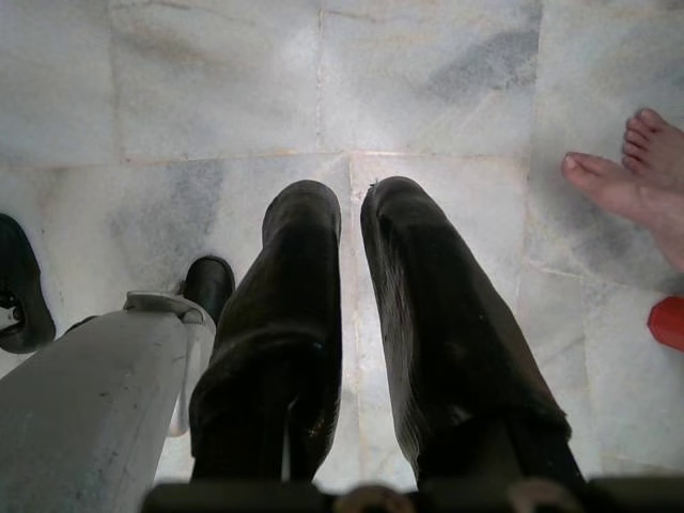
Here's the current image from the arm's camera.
For this image, determine the depth of the surface at column 305, row 57. (in mm)
approx. 606 mm

What's the length of the vector from the marble floor at column 321, row 74 to the surface at column 640, row 284? (in mm)
approx. 617 mm

Which is closer to where the photo was taken from, the surface at column 11, row 249 or the surface at column 617, row 237?
the surface at column 11, row 249

In this image, is the marble floor at column 321, row 74 over 300 mm away from the camera? Yes or no?
yes

the depth at the surface at column 586, row 84? (in mm)
approx. 651 mm

I'd like the distance from the camera to the surface at column 640, row 284. (in mm)
approx. 702 mm

Distance of the surface at column 563, row 16 from the lens? (in mm)
approx. 635 mm

Calculate the distance from the surface at column 563, row 16 to the surface at column 586, row 84. (in mm)
approx. 107 mm

